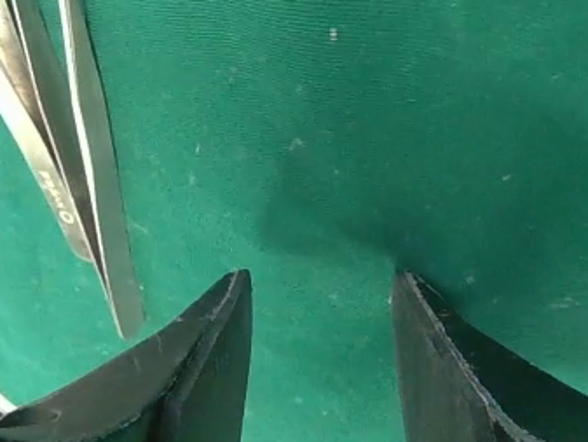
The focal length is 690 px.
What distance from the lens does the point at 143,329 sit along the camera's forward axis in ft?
0.66

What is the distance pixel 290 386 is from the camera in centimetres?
17.7

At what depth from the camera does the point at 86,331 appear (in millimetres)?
219

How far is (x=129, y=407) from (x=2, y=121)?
124 mm

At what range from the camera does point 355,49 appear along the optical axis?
0.11 meters

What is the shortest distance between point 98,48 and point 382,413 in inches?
4.16

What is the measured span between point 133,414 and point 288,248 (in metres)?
0.08

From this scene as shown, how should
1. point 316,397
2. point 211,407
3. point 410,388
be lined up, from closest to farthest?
point 211,407 < point 410,388 < point 316,397

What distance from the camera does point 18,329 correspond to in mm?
242

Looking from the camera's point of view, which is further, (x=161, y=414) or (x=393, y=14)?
(x=393, y=14)

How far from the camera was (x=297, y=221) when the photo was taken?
143mm

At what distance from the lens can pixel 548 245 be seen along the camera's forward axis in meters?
0.12

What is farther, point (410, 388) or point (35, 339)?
point (35, 339)

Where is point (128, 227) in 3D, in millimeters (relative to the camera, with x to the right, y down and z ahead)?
(-42, 2, 176)

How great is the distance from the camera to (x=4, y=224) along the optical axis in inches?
8.14

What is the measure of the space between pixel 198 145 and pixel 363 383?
2.66 inches

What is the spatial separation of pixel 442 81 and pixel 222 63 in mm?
44

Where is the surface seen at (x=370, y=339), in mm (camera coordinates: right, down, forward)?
(17, 26, 153)

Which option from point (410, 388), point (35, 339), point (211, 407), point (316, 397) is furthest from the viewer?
point (35, 339)

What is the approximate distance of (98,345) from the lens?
0.22 metres

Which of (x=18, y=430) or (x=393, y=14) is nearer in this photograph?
(x=18, y=430)

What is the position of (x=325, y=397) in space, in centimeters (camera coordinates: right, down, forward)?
(0.8, 4.4, 17.2)
